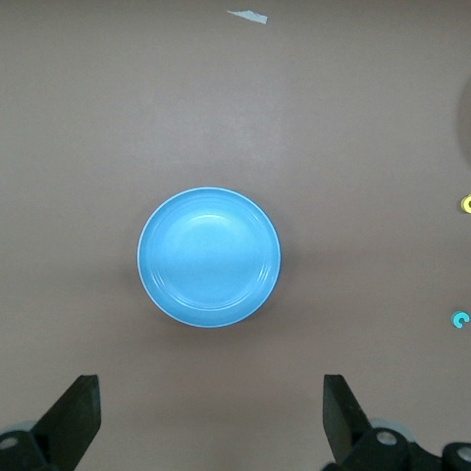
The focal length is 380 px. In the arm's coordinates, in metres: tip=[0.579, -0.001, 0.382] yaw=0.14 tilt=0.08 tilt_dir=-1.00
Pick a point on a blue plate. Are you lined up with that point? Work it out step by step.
Blue plate: pixel (208, 247)
Spot straight below the gripper: (220, 240)
Error right in the image ≈ -0.018 m
Error up in the image ≈ -0.010 m
Image right, in the arm's axes = (cos(yaw), sin(yaw)) = (cos(0.14), sin(0.14)) = (0.990, 0.140)
Image up, in the arm's axes = (-sin(yaw), cos(yaw)) = (-0.140, 0.990)
Move = error right * image right + error up * image up = -0.018 * (0.990, 0.140) + (-0.010) * (-0.140, 0.990) = (-0.016, -0.012) m
New position = tip + move = (0.579, -0.001) + (-0.016, -0.012) = (0.563, -0.013) m
Length of the move = sqrt((-0.016)^2 + (-0.012)^2) = 0.02000 m
Lined up (within 0.02 m)? 0.02000 >= 0.02, so no
